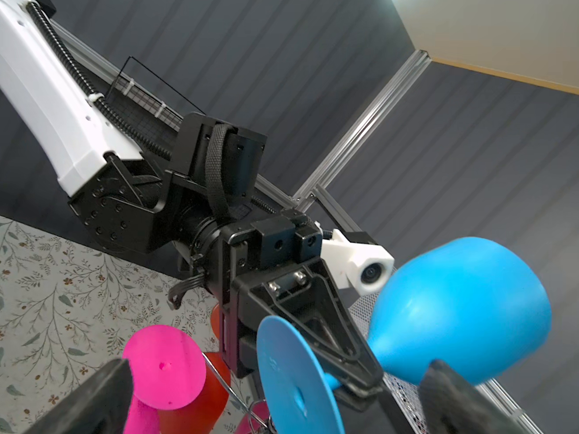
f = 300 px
Question: Work out whether the spot at pixel (125,433) or the spot at pixel (262,13) is the more distant one. Reply in plain English.
Answer: the spot at pixel (262,13)

Question: Work out how far the spot at pixel (504,278) is from the camera's viewpoint. Reply in plain English.
Answer: The depth is 6.7 inches.

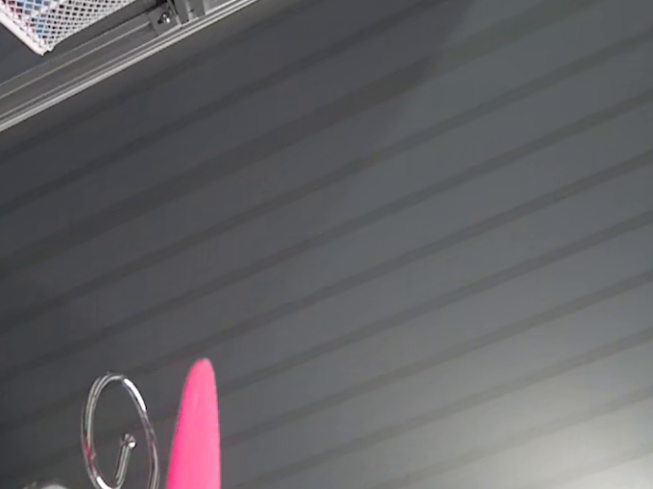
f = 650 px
Question: Work out how far the spot at pixel (274,380) is from the camera's viewpoint. Reply in plain English.
Answer: The depth is 30.4 inches.

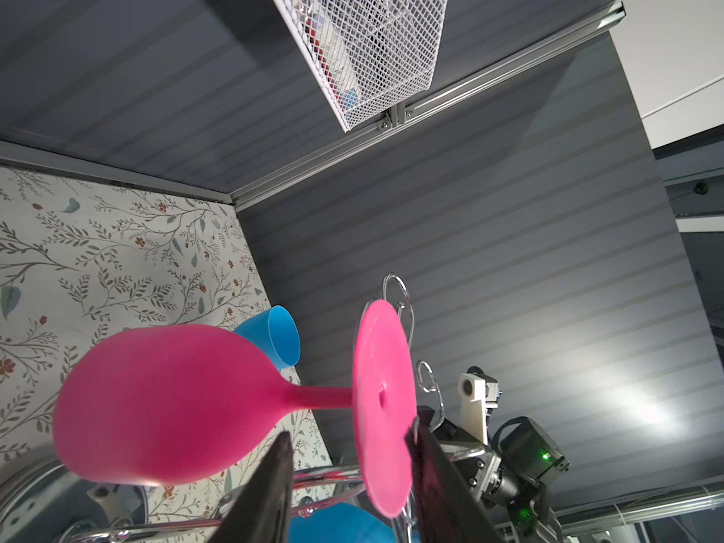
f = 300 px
Question: Work out how far the spot at pixel (30,380) is from the camera's viewpoint. Reply in plain English.
Answer: The depth is 10.9 inches.

